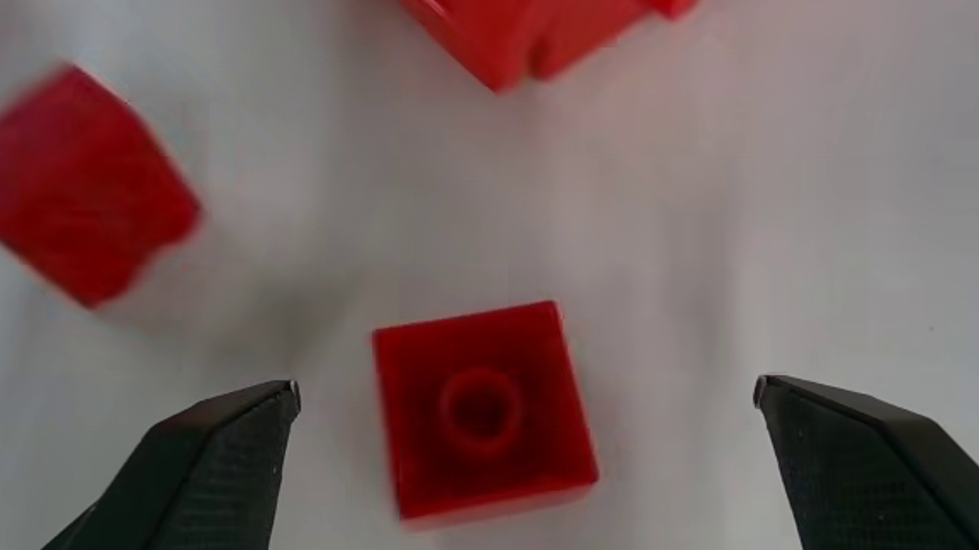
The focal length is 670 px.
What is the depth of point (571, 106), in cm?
16.1
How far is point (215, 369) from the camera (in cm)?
13.5
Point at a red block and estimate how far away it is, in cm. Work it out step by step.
Location: (72, 184)
Endpoints: (9, 249), (143, 127)
Size in the image = sqrt((143 - 9)^2 + (249 - 127)^2) = 181 px
Physical size: about 3.1 cm
Distance = focal length * physical size / size in the image = 670 * 3.1 / 181 = 11.5 cm
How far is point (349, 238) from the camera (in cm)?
14.6
